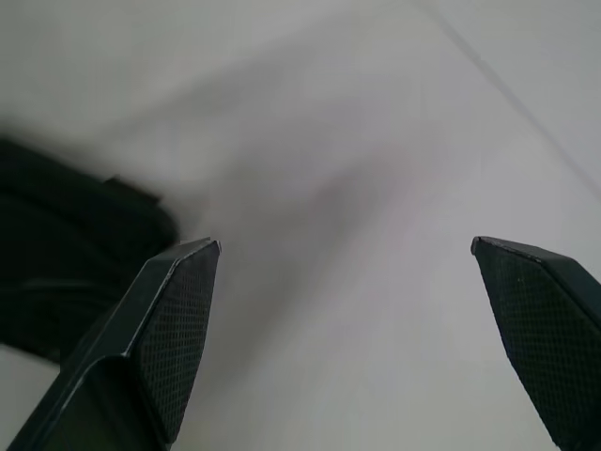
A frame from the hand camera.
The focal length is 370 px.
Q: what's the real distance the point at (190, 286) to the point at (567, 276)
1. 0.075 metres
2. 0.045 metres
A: 1.
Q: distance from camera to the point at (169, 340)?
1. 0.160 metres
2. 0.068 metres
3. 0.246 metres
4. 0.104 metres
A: 2.
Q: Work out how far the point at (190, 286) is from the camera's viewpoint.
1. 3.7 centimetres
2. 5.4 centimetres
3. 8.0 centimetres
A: 3.
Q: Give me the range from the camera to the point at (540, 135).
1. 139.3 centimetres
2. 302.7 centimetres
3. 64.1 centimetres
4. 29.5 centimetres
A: 4.
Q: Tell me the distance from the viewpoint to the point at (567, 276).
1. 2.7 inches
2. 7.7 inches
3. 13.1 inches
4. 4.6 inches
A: 1.
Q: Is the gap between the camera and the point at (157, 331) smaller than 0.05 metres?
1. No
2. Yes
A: 1.
